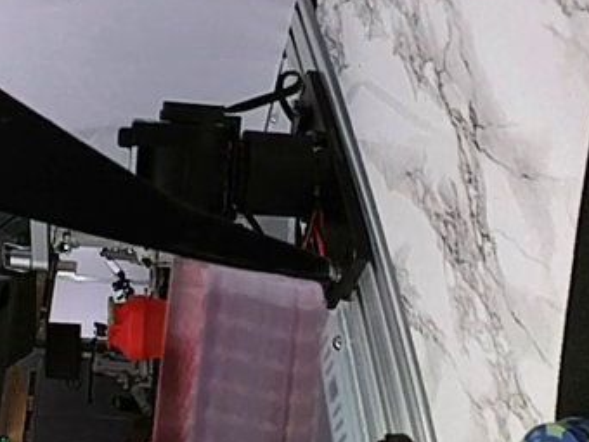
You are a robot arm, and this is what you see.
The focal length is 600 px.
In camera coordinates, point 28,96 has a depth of 659 mm.
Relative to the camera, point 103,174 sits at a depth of 100 mm.
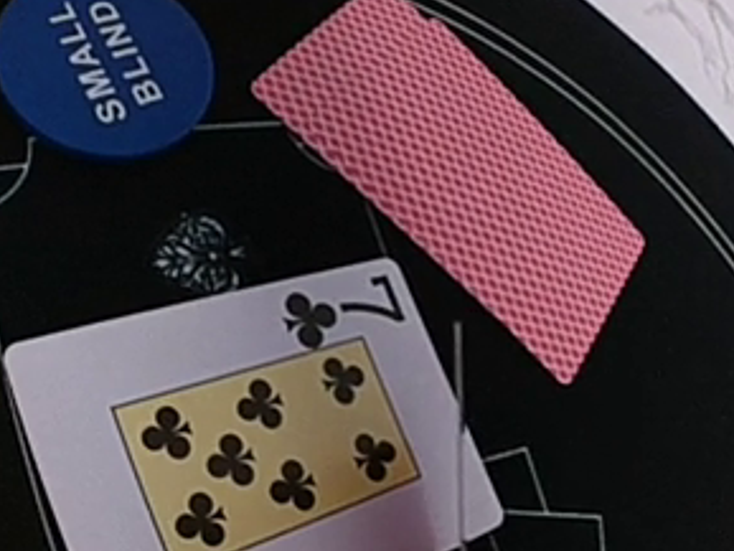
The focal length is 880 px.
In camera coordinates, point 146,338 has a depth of 158 mm.
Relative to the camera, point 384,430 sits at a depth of 175 mm.
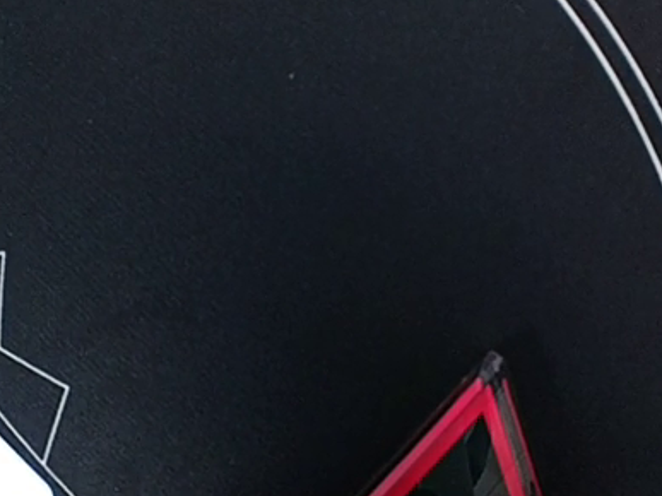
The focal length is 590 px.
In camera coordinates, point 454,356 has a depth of 92 mm.
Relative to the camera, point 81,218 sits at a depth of 101 mm.
